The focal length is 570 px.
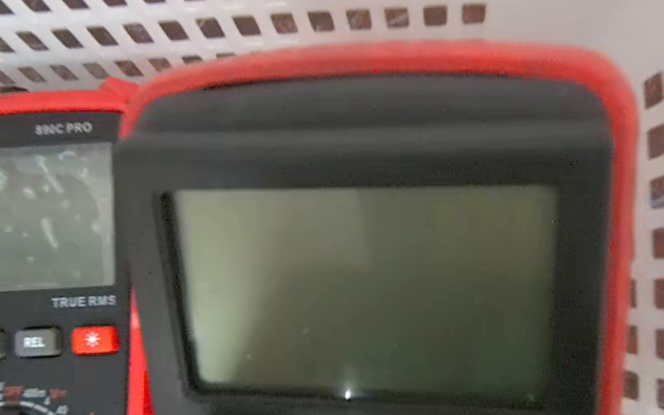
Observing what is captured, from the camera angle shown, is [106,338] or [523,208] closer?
[523,208]

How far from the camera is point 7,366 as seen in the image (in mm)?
166

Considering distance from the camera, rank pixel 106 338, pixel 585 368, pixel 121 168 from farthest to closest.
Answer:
pixel 106 338 > pixel 121 168 > pixel 585 368

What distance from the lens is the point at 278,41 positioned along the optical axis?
0.568 ft

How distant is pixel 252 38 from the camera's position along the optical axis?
173mm

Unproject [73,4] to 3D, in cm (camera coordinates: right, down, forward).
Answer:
(-6.5, -4.7, 16.5)

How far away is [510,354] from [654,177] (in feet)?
0.189

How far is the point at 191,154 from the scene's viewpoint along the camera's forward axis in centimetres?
10.1

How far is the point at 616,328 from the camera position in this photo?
86 millimetres

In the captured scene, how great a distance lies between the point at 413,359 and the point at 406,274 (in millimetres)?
14

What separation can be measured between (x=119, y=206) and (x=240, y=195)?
23mm

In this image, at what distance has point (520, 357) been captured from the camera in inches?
3.49

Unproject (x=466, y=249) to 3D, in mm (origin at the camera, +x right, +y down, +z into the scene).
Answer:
(22, 7, 89)

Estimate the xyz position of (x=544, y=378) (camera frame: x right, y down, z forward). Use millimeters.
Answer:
(35, 26, 88)

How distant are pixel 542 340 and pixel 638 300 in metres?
0.053

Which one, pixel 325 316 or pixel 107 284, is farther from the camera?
pixel 107 284

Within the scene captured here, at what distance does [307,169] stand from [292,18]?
0.084 m

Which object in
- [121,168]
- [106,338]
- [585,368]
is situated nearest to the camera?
[585,368]

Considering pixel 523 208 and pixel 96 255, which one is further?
pixel 96 255

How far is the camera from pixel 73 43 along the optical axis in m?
0.180

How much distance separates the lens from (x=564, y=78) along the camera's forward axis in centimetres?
8.8

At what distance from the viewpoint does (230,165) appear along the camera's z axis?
99 millimetres
